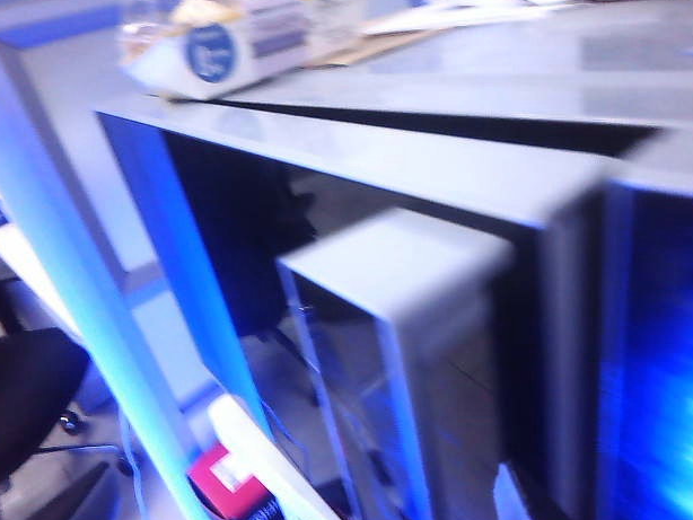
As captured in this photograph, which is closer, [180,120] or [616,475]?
[616,475]

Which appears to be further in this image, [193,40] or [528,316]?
[193,40]

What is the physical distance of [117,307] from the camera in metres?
0.55

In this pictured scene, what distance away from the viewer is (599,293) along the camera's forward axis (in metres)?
0.13

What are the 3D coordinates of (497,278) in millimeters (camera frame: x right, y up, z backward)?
(33, -4, -112)

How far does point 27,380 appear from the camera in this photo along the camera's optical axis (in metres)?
1.20

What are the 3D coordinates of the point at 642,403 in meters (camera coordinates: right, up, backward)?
(0.078, -0.038, -0.134)

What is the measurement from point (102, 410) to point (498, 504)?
188.0 centimetres

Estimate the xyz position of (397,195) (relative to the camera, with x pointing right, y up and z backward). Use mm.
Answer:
(14, 17, -137)

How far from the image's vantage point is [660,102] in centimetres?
13.9

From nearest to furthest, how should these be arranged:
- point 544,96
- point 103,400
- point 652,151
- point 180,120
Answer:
point 652,151, point 544,96, point 180,120, point 103,400

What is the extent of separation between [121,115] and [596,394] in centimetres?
31.8

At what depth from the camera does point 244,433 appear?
18.47 inches

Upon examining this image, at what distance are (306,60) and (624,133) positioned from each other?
23.5cm

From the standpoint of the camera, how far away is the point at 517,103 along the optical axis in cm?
16.7

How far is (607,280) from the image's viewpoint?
0.408 feet

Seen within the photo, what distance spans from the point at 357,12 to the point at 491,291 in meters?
0.29

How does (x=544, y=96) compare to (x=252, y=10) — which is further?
(x=252, y=10)

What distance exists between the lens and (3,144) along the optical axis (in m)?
0.46

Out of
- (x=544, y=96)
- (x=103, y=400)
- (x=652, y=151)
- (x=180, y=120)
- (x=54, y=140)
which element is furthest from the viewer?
(x=103, y=400)

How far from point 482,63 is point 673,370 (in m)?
0.16

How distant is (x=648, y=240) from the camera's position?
0.374 ft

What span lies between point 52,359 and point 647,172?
1.42 meters
